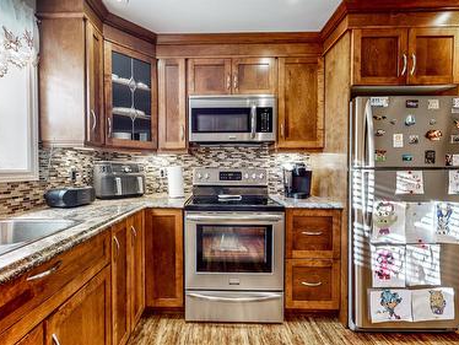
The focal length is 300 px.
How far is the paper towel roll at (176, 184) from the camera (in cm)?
262.3
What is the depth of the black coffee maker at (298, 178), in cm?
265.0
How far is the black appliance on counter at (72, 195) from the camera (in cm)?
194.6
